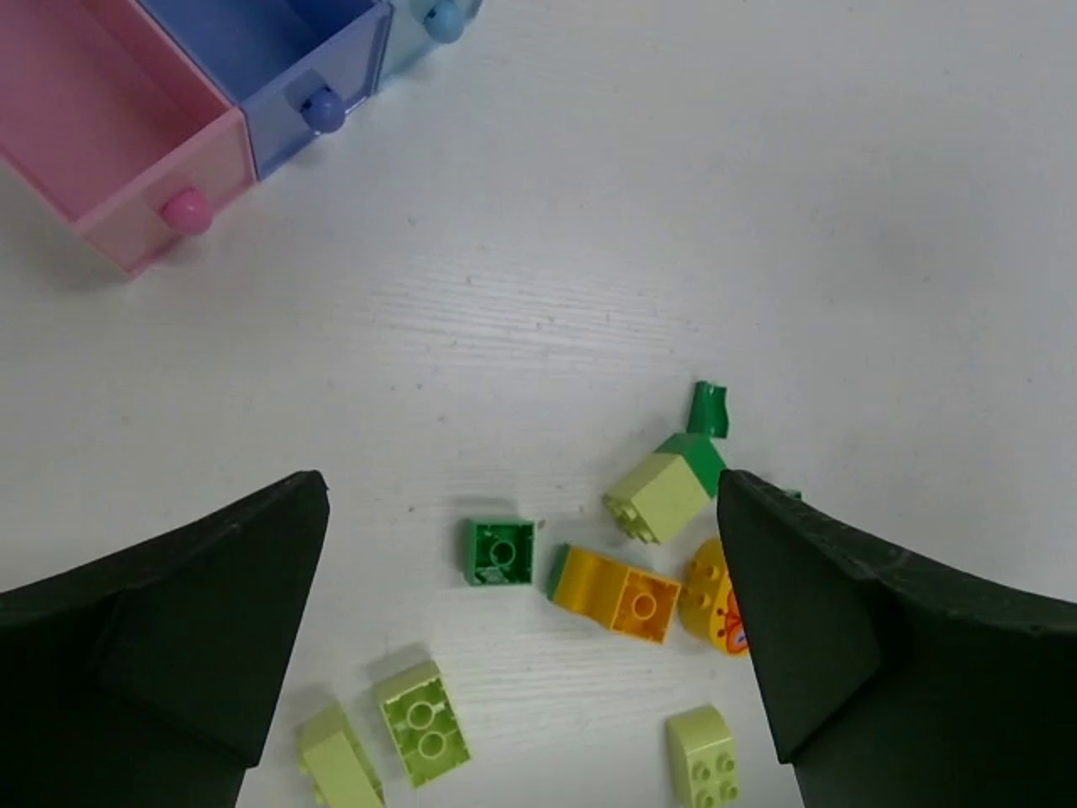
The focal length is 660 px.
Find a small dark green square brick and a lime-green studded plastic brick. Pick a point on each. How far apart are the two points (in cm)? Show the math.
Small dark green square brick: pixel (498, 554), depth ≈ 33.9 cm
Lime-green studded plastic brick: pixel (413, 699), depth ≈ 31.6 cm
Offset in the image plane ≈ 7.6 cm
Depth offset = 33.9 − 31.6 = 2.3 cm
Distance = √(offset in the image plane² + depth offset²) = √(7.6² + 2.3²) = 7.9 cm
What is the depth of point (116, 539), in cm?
29.1
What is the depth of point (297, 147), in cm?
31.3
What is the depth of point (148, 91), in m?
0.297
